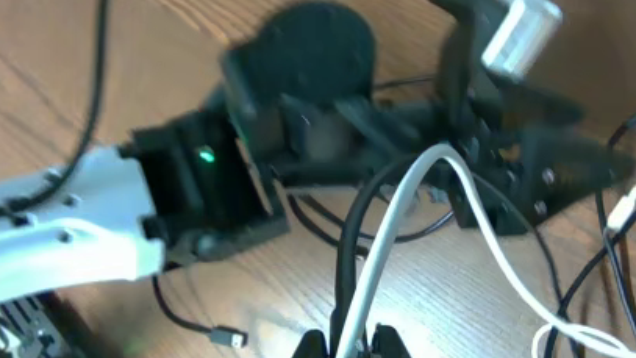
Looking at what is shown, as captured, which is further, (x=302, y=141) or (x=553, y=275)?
(x=553, y=275)

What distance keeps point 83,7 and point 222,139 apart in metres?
0.55

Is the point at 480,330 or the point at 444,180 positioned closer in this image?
the point at 444,180

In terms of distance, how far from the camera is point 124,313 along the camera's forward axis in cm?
59.5

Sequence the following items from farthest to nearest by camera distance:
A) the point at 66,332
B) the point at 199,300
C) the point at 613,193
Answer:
1. the point at 66,332
2. the point at 199,300
3. the point at 613,193

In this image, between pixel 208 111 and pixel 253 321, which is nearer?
pixel 208 111

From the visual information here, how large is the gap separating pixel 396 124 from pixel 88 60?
56.1cm

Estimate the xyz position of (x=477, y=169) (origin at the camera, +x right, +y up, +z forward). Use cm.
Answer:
(8.8, 0.5, 27.5)

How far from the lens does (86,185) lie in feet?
0.88

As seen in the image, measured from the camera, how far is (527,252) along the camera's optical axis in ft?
1.27

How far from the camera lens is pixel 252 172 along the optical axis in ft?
0.98

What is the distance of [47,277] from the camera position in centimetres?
25.3

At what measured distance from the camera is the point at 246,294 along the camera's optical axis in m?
0.51

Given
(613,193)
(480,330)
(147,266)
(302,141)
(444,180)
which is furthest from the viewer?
(480,330)

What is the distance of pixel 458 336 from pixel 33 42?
72.9 centimetres

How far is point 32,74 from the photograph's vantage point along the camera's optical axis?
0.76m

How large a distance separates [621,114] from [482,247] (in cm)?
14.5

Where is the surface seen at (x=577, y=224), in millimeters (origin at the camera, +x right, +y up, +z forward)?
(196, -34, 372)

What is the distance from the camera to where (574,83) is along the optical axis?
388 mm

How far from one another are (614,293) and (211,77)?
450 millimetres

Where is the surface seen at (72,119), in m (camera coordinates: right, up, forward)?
(-0.329, 0.079, 0.698)

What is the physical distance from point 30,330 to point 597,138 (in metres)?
0.65

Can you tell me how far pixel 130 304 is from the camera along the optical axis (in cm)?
59.2
